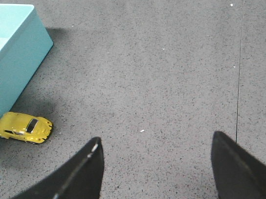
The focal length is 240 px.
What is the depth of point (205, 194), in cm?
33.8
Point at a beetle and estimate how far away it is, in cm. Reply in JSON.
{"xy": [26, 127], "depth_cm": 40.6}
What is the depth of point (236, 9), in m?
0.549
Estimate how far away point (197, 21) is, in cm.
54.5
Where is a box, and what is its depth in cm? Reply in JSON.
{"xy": [19, 58], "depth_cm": 47.6}
